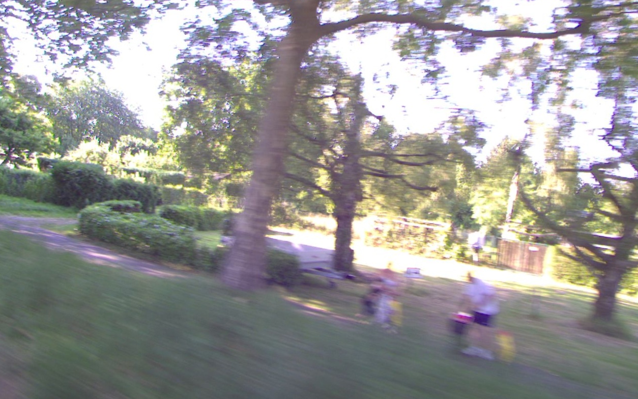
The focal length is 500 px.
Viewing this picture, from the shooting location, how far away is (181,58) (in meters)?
12.6

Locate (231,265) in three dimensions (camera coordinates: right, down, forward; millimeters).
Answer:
(-1227, 896, 7084)

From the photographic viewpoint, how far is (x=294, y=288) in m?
13.4

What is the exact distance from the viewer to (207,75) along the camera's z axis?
45.2 ft

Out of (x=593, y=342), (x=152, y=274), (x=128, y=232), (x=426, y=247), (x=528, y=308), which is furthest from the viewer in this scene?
(x=426, y=247)

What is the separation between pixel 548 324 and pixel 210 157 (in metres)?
11.3

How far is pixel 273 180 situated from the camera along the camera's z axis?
7.25 meters

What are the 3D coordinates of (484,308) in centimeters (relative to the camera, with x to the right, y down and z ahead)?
(310, 197, 933)

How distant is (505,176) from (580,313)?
6.25m

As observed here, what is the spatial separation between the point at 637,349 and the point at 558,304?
15.9ft

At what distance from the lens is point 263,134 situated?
285 inches

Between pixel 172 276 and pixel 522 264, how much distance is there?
17.6 m

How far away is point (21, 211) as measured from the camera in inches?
965

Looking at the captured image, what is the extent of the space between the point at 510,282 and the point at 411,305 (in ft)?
29.5

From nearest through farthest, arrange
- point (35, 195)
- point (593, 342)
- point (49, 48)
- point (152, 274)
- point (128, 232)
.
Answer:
point (593, 342) → point (152, 274) → point (128, 232) → point (49, 48) → point (35, 195)

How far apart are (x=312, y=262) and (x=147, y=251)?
5212 mm

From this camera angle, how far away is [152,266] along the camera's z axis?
47.4 ft

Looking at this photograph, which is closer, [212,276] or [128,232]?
[212,276]

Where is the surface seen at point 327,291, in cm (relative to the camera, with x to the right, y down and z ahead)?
(26, 250, 1418)

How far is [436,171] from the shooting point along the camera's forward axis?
19.5 meters

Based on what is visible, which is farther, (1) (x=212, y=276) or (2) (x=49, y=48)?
(2) (x=49, y=48)

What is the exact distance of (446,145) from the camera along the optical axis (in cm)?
1764

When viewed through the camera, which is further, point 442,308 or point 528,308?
point 528,308
